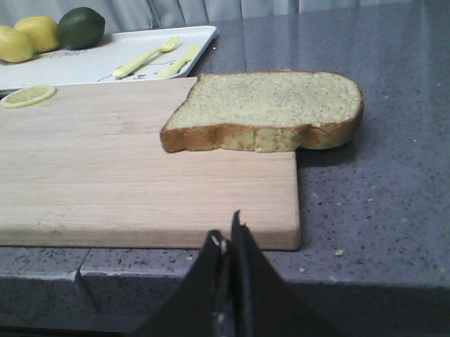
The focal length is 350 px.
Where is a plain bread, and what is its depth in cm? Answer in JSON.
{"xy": [264, 109], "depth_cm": 26.0}
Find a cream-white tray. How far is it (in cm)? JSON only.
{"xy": [92, 63], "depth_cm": 54.0}
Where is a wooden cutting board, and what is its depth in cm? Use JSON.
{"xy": [106, 169], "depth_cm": 24.8}
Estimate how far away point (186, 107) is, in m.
0.280
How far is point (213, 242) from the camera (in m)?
0.101
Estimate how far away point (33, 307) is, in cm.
20.6
